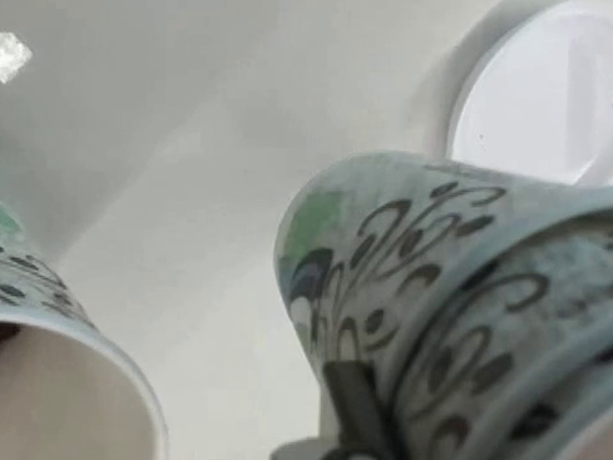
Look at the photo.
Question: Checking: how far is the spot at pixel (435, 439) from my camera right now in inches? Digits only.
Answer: 5.0

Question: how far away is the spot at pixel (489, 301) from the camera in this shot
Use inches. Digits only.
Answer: 5.5

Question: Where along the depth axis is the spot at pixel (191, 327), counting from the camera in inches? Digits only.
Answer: 13.3

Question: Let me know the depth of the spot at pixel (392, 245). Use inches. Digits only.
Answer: 6.8

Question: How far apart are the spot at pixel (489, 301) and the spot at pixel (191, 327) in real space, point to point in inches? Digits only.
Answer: 8.4

